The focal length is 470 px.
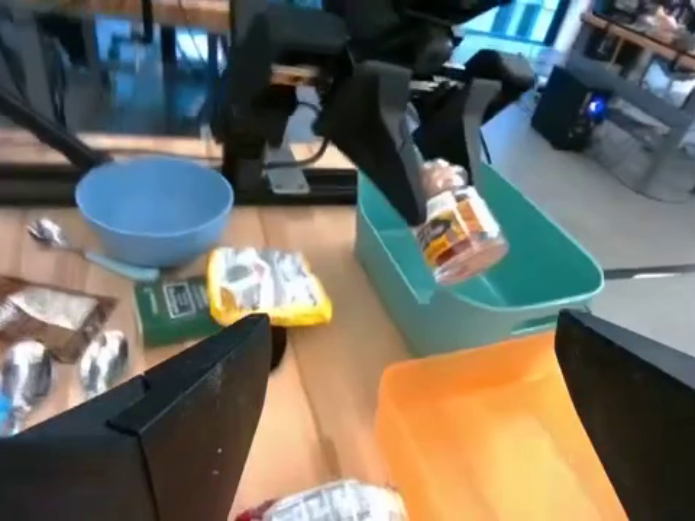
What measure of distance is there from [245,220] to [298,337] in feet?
0.671

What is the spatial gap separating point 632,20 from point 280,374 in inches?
149.99

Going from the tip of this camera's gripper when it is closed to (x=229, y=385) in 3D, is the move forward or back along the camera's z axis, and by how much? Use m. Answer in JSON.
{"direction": "back", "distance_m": 0.025}

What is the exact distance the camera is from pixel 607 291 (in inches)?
83.19

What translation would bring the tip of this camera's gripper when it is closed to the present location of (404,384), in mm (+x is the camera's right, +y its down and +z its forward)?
(31, 88, 295)

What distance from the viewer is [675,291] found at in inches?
86.60

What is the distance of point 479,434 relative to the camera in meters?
0.423

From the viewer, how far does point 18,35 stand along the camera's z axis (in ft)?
4.664

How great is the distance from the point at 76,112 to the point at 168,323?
7.539 feet

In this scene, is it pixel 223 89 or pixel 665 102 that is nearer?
pixel 223 89

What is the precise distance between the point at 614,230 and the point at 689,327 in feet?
2.453

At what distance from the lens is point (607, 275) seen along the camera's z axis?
87.20 inches

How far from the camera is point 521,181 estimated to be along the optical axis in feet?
9.359

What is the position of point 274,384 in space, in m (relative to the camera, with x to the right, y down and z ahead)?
(-0.065, 0.112, 0.432)

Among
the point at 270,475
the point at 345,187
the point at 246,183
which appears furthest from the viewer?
the point at 345,187

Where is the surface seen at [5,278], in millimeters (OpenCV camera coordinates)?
(-311, 17, 449)

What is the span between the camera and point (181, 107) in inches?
95.20

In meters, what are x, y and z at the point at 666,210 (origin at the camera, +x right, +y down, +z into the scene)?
(2.073, -0.324, 2.897)

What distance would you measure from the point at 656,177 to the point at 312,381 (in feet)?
11.474

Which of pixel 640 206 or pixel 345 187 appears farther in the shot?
pixel 640 206

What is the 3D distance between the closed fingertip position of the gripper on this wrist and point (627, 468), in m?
0.046

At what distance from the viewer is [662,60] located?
9.806ft

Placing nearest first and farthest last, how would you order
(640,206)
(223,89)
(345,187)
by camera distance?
(223,89) → (345,187) → (640,206)

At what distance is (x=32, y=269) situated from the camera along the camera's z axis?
49.0 centimetres

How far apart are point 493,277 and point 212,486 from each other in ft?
1.777

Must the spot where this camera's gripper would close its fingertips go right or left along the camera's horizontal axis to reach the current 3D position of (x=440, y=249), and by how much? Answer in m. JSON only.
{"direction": "right", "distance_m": 0.029}

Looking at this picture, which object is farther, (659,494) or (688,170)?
(688,170)
